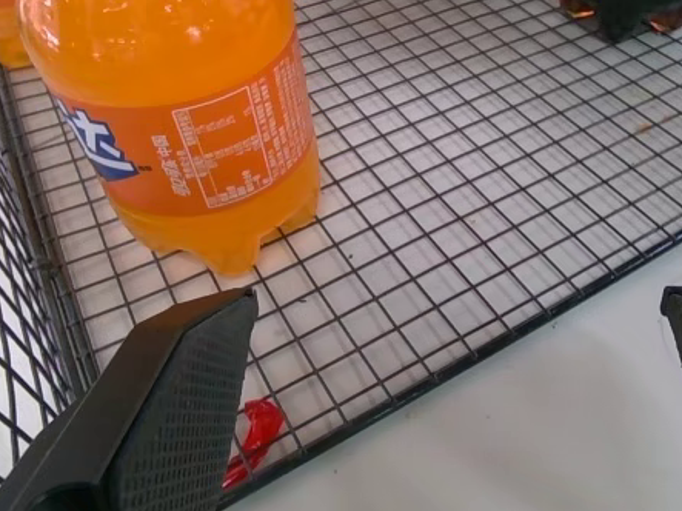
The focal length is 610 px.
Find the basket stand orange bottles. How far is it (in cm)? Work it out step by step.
Position in the image: (167, 76)
Edges: (51, 93), (292, 14)
Apparent size = sqrt((292 - 51)^2 + (93 - 14)^2) = 254 px
True size ≈ 6.0 cm
Distance from the camera = focal length * true size / apparent size = 610 * 6.0 / 254 = 14.4 cm
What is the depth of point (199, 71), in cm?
13.7
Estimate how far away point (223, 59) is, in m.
0.138
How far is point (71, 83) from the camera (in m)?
0.137
